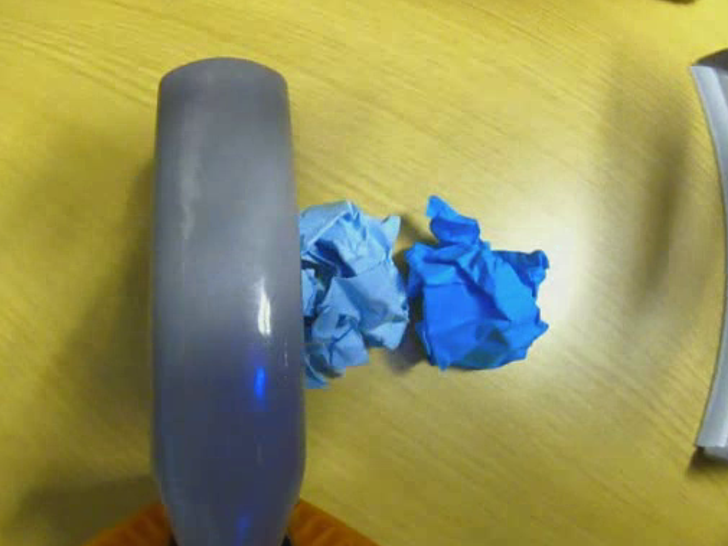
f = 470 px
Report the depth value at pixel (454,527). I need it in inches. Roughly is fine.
It's 5 inches away.
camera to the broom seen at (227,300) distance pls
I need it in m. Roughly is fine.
Maybe 0.10 meters.
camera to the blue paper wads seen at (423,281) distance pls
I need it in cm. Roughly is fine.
I'd estimate 13 centimeters.
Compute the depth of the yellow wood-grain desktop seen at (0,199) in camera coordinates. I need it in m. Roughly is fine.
The depth is 0.14 meters.
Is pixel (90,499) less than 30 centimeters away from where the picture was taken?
yes
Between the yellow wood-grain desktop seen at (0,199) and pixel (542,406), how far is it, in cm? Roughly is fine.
It comes to 23 centimeters.
